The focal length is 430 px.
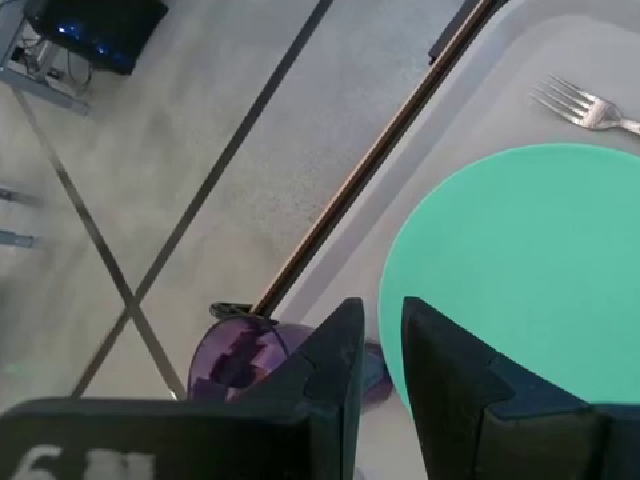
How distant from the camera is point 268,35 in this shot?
1.94 metres

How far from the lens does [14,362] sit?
9.418 feet

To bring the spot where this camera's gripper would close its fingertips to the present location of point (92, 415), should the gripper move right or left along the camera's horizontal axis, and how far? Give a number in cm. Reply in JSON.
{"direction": "left", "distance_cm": 3.4}

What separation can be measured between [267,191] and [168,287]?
70.8 centimetres

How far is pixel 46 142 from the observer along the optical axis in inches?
124.45

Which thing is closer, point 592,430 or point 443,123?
point 592,430

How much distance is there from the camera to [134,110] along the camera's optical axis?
2.50m

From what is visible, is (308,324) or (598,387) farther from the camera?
(308,324)

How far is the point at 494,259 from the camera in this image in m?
0.34

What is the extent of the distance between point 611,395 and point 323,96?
1559 millimetres

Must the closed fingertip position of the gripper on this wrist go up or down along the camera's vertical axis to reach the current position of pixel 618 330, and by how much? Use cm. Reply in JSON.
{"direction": "down", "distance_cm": 4.2}

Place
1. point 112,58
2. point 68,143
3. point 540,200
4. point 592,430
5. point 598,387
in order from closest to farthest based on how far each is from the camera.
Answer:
1. point 592,430
2. point 598,387
3. point 540,200
4. point 112,58
5. point 68,143

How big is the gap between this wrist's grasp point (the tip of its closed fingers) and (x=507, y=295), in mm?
261

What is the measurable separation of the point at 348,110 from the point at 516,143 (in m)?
1.31

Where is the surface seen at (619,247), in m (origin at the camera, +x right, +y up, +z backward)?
(0.211, -0.005, -0.293)

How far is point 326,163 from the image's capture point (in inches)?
63.40

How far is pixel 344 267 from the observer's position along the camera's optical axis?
425 mm

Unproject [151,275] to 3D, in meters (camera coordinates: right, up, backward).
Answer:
(-0.827, -0.174, -2.151)

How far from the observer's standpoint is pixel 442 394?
73 millimetres

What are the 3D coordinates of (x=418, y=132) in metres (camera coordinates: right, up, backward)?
(0.088, 0.096, -0.384)

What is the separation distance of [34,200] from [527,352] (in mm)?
3579

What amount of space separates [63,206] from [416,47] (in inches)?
96.54

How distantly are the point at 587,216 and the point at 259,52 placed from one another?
1897 millimetres

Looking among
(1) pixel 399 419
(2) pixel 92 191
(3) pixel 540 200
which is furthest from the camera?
(2) pixel 92 191

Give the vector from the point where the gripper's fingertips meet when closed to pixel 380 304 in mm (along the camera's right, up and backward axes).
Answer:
(39, -37, -272)

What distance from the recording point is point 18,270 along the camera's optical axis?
308.2 centimetres
